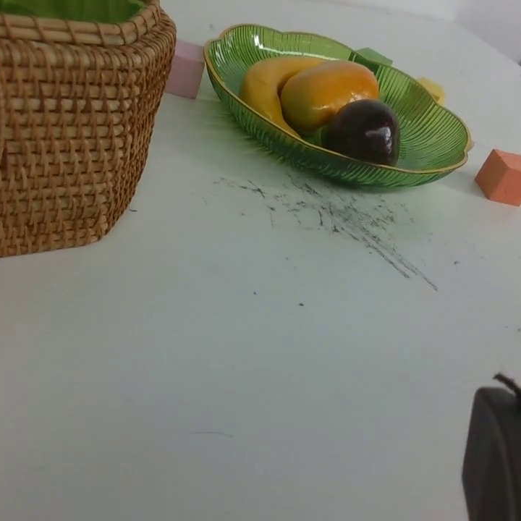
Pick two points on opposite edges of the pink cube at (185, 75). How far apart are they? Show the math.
Real size ≈ 4.4 cm
Endpoints: (180, 96), (193, 44)
Size in the image = √((193 − 180)² + (96 − 44)²) = 54 px
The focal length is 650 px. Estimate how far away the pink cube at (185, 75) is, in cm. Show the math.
Depth = focal length × real size / size in the image = 650 × 4.4 / 54 = 53.0 cm
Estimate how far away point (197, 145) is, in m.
0.512
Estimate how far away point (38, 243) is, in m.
0.352
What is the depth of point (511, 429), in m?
0.096
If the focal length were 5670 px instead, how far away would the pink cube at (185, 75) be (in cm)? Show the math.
Depth = focal length × real size / size in the image = 5670 × 4.4 / 54 = 462.0 cm
